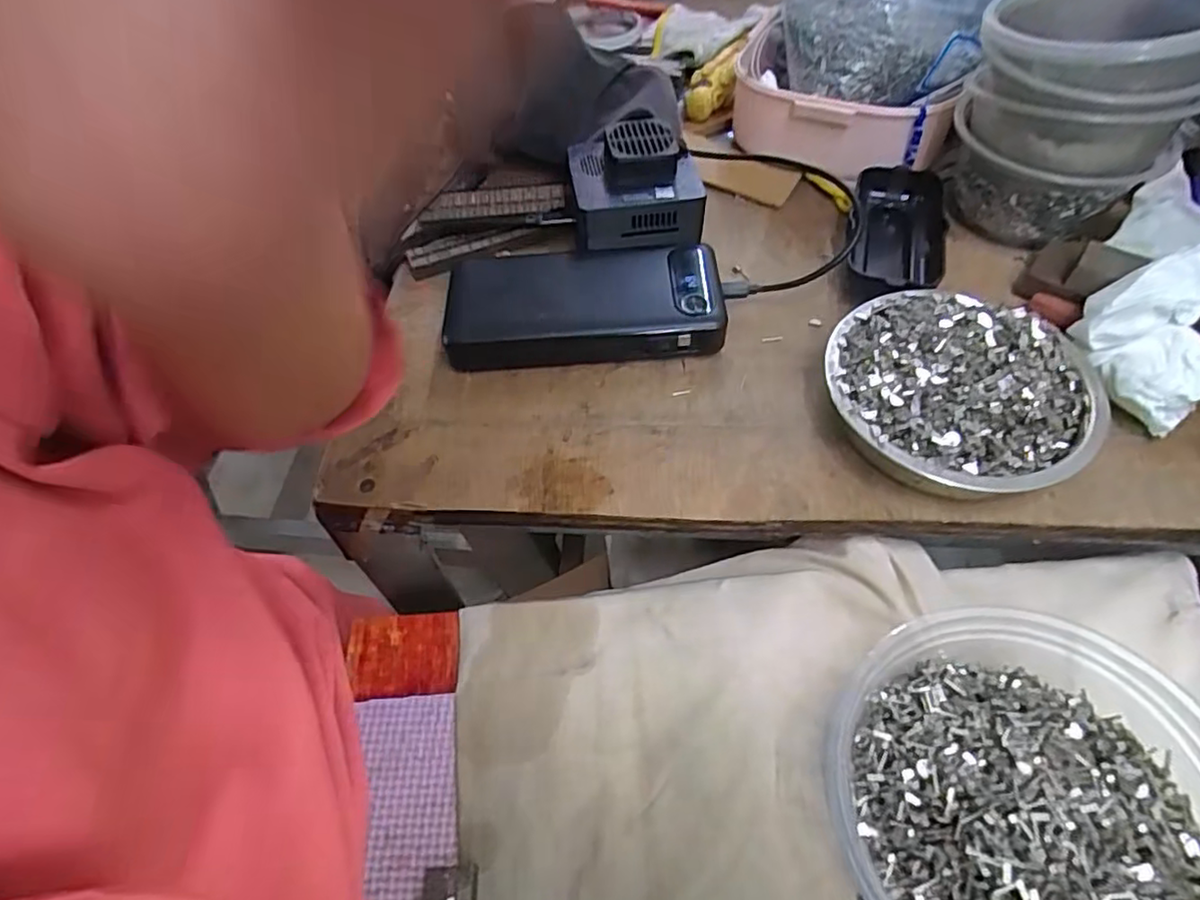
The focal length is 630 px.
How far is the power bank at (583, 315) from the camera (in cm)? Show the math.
Edge pixels: (442, 320), (724, 300)
Physical span: about 16.1 cm
Apparent span = sqrt((724 - 442)^2 + (320 - 300)^2) = 283 px
Depth = focal length * physical span / apparent span = 630 * 16.1 / 283 = 35.8 cm
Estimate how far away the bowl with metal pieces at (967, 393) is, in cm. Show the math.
Edge pixels: (829, 393), (1106, 395)
Physical span: about 13.7 cm
Apparent span = sqrt((1106 - 829)^2 + (395 - 393)^2) = 277 px
Depth = focal length * physical span / apparent span = 630 * 13.7 / 277 = 31.2 cm
